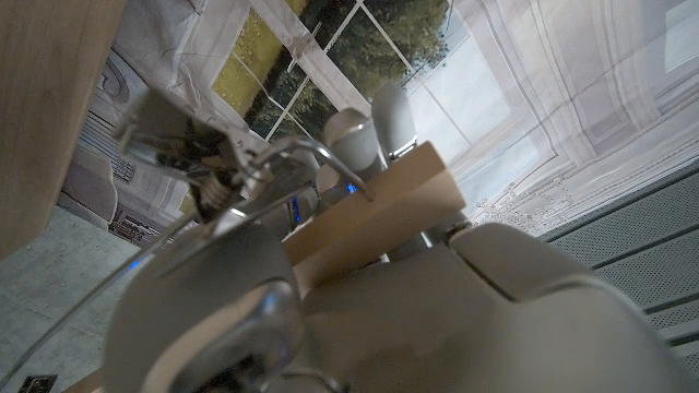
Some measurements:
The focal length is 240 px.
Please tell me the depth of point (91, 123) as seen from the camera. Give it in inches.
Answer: 20.3 in
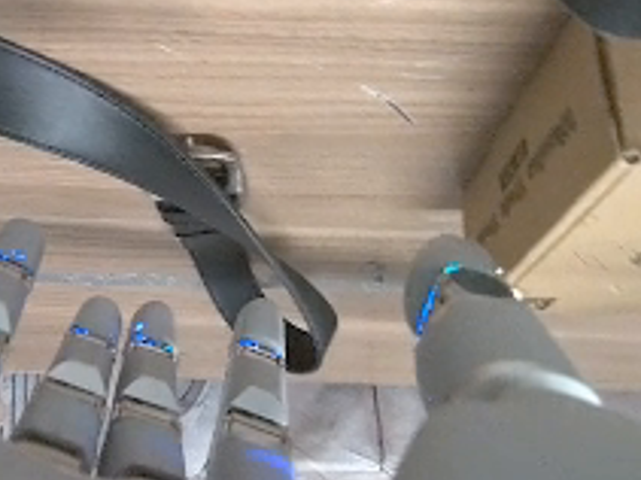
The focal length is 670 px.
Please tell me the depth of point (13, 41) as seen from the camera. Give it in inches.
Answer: 10.4 in
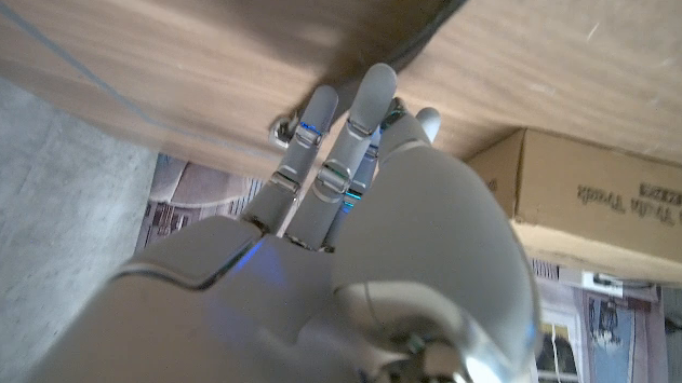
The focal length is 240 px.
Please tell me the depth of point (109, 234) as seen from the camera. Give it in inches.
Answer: 25.8 in
